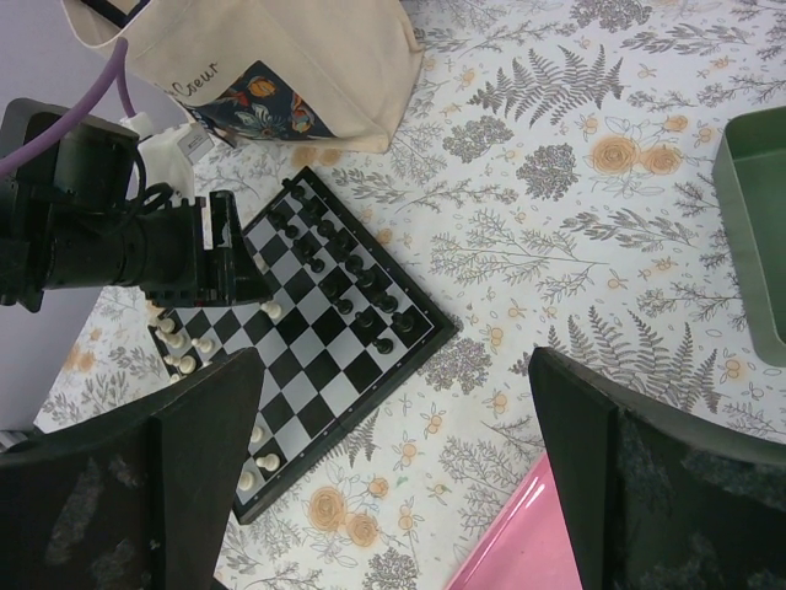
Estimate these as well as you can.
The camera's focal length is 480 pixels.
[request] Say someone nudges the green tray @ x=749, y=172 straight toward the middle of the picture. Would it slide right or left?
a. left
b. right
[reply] a
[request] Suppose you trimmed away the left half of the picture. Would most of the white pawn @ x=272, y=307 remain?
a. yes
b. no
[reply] b
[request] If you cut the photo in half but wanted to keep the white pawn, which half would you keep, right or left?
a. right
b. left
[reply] b
